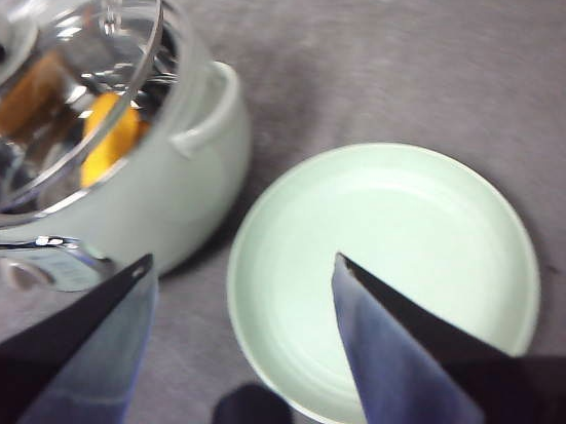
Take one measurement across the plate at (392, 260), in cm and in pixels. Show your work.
True span ~ 19.8 cm
Opposite edges: (236, 335), (515, 212)
Span in pixels = sqrt((515 - 236)**2 + (335 - 212)**2) = 305 px
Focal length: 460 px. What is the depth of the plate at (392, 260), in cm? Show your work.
Depth = focal length * true span / span in pixels = 460 * 19.8 / 305 = 29.9 cm
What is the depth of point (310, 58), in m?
0.48
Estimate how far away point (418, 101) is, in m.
0.40
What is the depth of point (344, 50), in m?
0.46
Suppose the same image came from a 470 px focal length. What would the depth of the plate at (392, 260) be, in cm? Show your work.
Depth = focal length * true span / span in pixels = 470 * 19.8 / 305 = 30.5 cm
